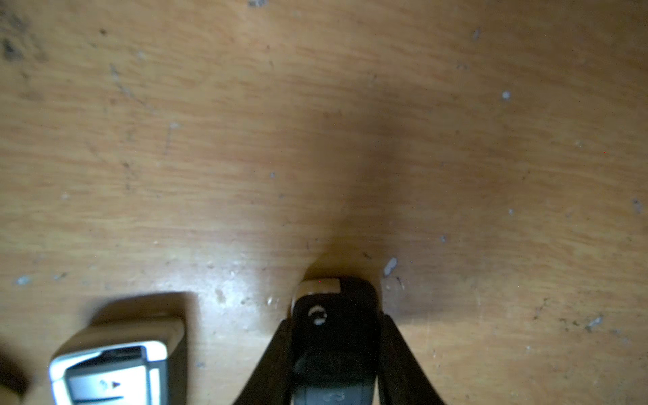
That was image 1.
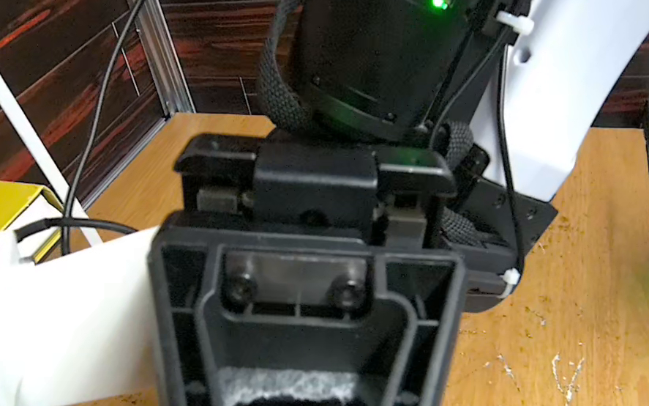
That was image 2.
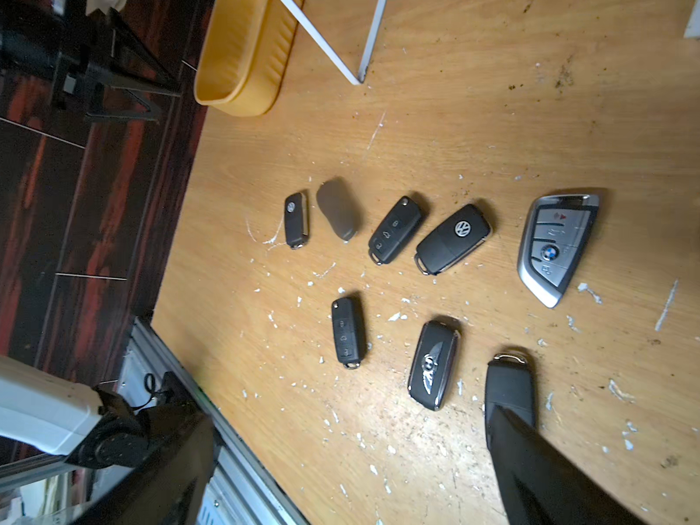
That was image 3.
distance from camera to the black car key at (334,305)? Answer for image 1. 3.0 inches
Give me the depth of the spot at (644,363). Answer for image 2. 15.9 inches
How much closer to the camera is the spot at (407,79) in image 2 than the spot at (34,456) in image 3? 17.3 inches
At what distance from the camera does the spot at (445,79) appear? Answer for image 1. 3.2 inches
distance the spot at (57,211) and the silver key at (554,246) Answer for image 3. 29.9 inches
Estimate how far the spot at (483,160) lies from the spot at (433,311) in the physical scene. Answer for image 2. 4.2 inches
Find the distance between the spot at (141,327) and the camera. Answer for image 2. 4.5 inches
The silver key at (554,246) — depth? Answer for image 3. 8.4 inches
